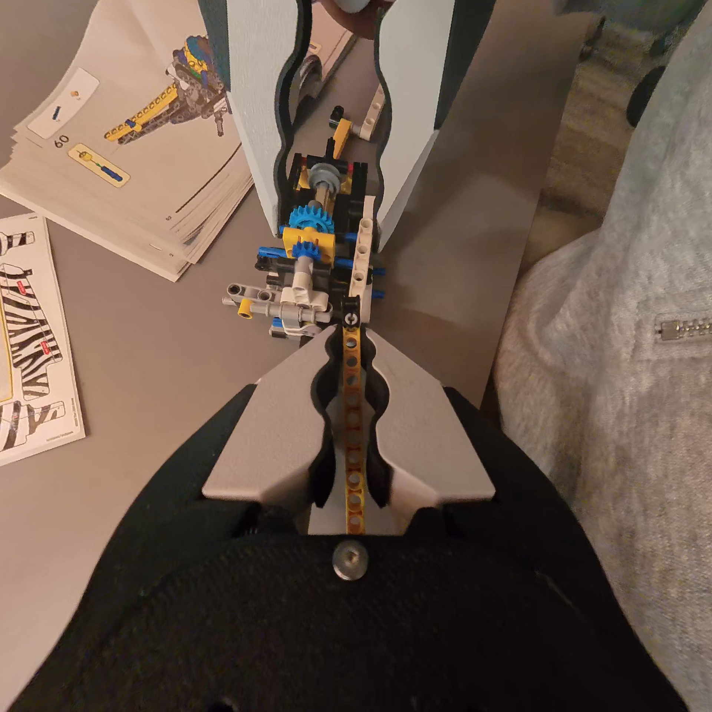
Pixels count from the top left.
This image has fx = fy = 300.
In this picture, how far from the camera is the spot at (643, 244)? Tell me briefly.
Roughly 114 mm from the viewpoint.
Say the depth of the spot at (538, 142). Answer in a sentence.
The camera is 247 mm from the spot at (538, 142).
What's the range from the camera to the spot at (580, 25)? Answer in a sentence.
That's 287 mm.
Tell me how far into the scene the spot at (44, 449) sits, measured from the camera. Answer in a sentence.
It's about 156 mm away.
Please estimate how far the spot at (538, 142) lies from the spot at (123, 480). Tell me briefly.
Roughly 375 mm in a straight line.
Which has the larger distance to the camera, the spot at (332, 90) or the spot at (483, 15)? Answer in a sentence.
The more distant is the spot at (332, 90).
